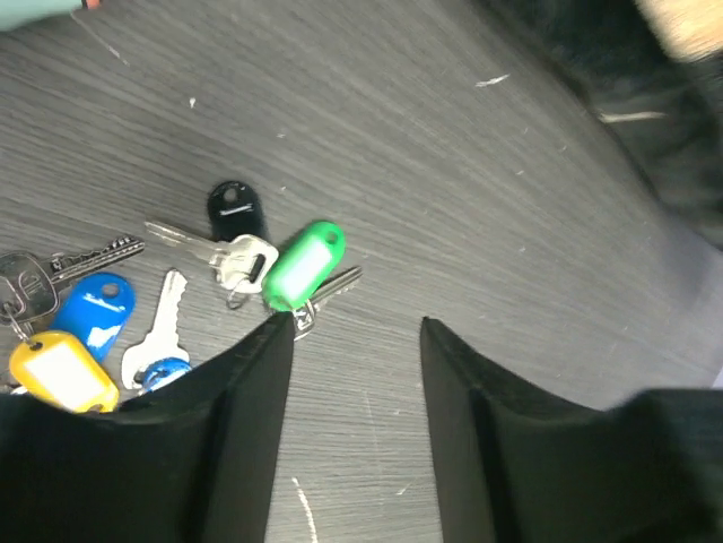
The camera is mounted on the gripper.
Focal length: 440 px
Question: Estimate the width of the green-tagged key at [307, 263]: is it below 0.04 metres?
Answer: yes

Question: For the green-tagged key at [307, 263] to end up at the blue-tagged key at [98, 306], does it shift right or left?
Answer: left

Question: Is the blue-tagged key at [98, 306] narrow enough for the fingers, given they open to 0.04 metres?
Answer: yes

